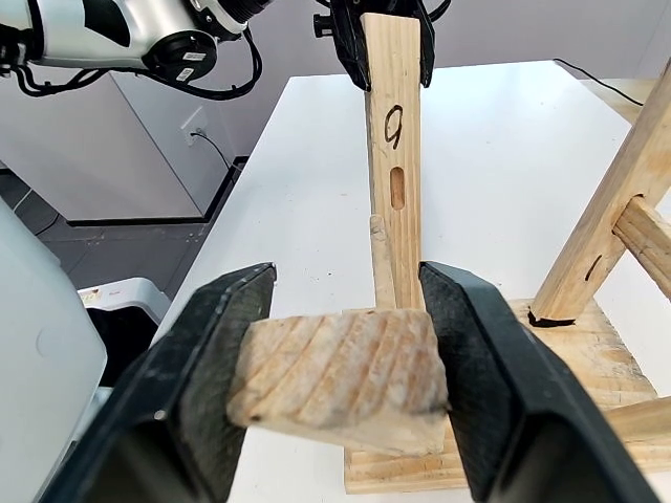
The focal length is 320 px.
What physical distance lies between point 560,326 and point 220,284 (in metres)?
0.315

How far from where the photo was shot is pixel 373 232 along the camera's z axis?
19.0cm

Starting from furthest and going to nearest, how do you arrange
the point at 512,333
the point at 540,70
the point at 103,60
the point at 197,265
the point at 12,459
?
the point at 540,70 → the point at 197,265 → the point at 103,60 → the point at 12,459 → the point at 512,333

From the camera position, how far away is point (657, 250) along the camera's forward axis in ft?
0.579

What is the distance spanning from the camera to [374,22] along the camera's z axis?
18.9 cm

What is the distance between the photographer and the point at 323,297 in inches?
13.69

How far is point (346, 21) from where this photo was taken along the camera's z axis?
21.2 centimetres

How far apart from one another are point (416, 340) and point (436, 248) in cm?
32.7

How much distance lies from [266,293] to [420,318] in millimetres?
43

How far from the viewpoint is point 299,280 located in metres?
0.368

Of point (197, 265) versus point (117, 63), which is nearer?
point (117, 63)

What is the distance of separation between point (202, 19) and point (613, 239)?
15.24 inches

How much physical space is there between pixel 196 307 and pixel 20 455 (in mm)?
251

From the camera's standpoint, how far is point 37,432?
0.215m

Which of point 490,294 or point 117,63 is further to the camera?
point 117,63

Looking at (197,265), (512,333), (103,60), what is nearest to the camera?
(512,333)

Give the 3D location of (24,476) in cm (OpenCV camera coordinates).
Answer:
(-20.9, 14.2, 20.3)

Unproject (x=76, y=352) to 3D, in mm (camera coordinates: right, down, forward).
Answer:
(-213, 74, 254)

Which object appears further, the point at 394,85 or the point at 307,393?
the point at 394,85

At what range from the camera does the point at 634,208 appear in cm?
19.2

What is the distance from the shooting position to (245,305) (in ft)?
0.249

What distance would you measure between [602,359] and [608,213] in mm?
139

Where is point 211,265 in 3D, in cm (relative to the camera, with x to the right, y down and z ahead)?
(-16.5, 0.6, 39.9)
